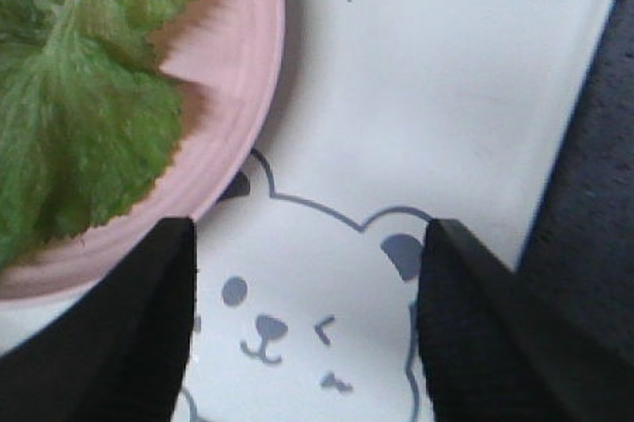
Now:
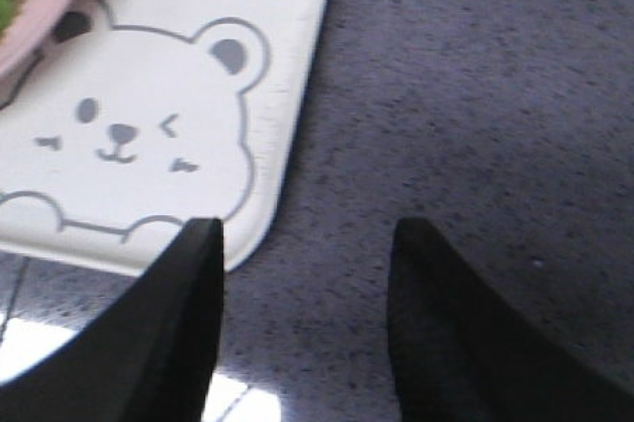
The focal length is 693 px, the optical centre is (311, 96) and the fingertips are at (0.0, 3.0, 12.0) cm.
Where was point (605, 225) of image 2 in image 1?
out of view
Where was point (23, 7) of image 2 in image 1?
[176, 157]
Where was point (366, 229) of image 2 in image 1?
out of view
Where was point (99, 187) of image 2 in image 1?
[237, 387]
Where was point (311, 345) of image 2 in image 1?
out of view
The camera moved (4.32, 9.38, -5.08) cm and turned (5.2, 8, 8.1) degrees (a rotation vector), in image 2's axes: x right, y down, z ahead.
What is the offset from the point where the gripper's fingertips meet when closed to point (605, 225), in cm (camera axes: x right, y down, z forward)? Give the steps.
Same point in image 1: out of view, so can't triangulate
Depth by eye: about 27.4 cm
Right of the camera = (x - centre x) * depth / focal length = (605 - 311) * 27.4 / 693 = 11.6 cm
Down from the camera = (y - centre y) * depth / focal length = (225 - 96) * 27.4 / 693 = 5.1 cm
From the fingertips = (right, down, depth) - fingertips = (11.6, 5.1, 27.4) - (0.0, 3.0, 12.0) = (11.6, 2.1, 15.4) cm
Is that point where the fingertips would close? no
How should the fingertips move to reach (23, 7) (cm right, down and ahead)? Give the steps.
Same point in image 1: (176, 157)
Lens distortion: small
Corrected for the turn = (176, 157) rotated by (-5.2, -8, -8.1) degrees = (85, 251)
Parallax in y = 251 - 7 = 244 px
Pixels from centre = 251 - 96 = 155 px
Depth = (focal length * move down - pixels from centre * move ahead) / parallax = (693 * 9.38 - 155 * (-5.08)) / 244 = (6500.34 - (-787.4)) / 244 = 7287.74 / 244 = 29.9 cm
Right of the camera = (x - centre x) * depth / focal length = (23 - 311) * 29.9 / 693 = -12.4 cm
Down from the camera = (y - centre y) * depth / focal length = (7 - 96) * 29.9 / 693 = -3.8 cm
From the fingertips = (right, down, depth) - fingertips = (-12.4, -3.8, 29.9) - (0.0, 3.0, 12.0) = (-12.4, -6.8, 17.9) cm
Is that point where the fingertips would close? no
